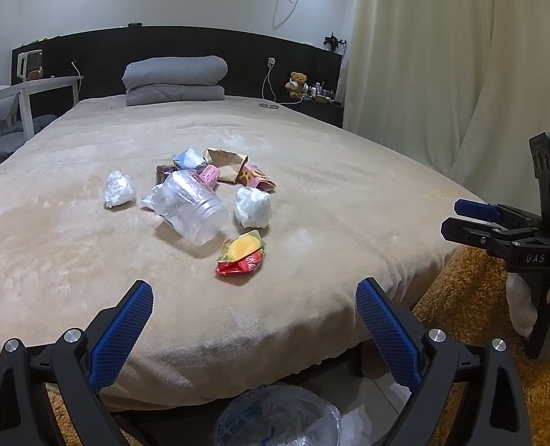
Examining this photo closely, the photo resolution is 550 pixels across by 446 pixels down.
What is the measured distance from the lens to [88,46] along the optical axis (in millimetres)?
1154

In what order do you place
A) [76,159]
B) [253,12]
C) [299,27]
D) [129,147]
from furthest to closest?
[299,27], [253,12], [129,147], [76,159]

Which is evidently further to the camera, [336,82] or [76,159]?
[336,82]

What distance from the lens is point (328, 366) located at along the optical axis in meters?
0.620

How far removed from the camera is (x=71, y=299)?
7.28 inches

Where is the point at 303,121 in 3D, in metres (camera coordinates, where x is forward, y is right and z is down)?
(1.248, 0.156, -0.526)

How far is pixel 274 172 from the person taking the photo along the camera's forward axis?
0.497 meters

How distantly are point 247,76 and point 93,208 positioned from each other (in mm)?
1973

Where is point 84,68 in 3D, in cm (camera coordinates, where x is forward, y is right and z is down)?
(123.5, -140.0, -114.7)

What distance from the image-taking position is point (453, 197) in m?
0.628

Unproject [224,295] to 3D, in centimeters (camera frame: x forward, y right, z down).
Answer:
(24.9, -5.1, 7.5)

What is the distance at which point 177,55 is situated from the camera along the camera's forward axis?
1.537 m

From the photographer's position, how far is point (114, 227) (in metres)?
0.286

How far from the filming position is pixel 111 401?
17.9 centimetres

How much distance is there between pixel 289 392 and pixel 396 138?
5.511ft

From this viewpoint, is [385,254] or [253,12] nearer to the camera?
[385,254]

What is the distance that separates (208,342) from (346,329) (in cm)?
18.4

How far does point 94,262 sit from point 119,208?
11.4cm

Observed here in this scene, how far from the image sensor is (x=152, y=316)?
0.682ft

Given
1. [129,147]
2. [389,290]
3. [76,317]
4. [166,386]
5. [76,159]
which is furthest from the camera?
[129,147]

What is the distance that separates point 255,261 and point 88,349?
0.219 metres

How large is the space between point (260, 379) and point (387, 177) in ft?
1.926

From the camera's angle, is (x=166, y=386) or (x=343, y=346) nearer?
(x=166, y=386)
